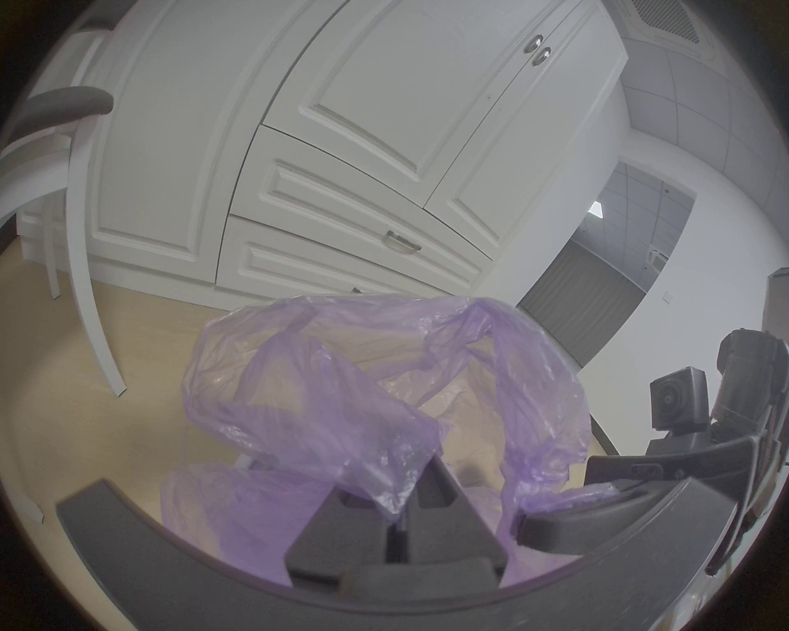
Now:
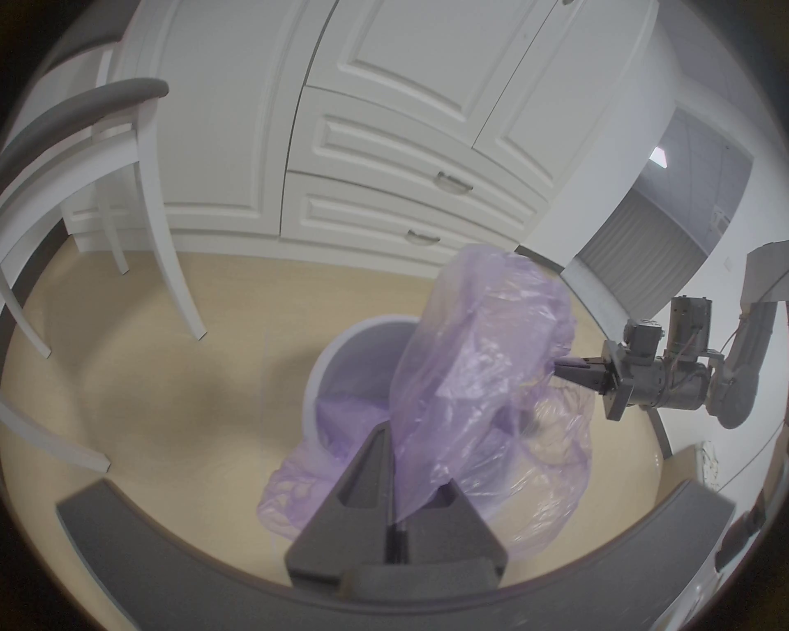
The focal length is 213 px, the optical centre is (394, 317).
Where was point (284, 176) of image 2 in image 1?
[226, 219]
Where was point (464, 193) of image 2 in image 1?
[412, 253]
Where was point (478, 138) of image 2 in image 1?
[430, 199]
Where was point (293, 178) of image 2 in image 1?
[235, 223]
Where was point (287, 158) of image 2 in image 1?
[230, 201]
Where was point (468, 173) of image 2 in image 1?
[417, 234]
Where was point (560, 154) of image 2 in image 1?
[507, 216]
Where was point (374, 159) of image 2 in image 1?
[323, 213]
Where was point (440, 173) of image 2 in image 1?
[389, 232]
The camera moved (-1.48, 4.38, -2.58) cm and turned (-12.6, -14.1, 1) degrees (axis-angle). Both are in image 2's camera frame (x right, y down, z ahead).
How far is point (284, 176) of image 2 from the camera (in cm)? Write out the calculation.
In image 1: (226, 219)
Lens distortion: too large to triangulate
Depth by eye ≈ 39.1 cm
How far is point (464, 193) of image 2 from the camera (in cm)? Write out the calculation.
In image 1: (412, 253)
Lens distortion: too large to triangulate
Depth by eye ≈ 51.7 cm
